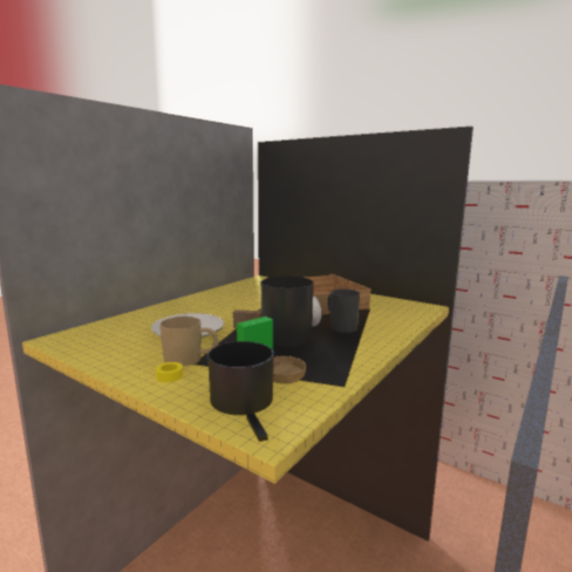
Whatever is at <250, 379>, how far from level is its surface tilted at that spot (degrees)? 89
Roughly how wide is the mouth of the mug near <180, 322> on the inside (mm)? 78
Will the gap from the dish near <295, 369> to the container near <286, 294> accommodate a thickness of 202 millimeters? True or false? false
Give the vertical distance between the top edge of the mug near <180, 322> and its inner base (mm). 77
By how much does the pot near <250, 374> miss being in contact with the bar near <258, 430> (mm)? 10
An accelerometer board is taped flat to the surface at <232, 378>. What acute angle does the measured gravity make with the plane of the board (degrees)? 1
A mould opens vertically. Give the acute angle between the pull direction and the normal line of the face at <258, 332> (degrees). 90
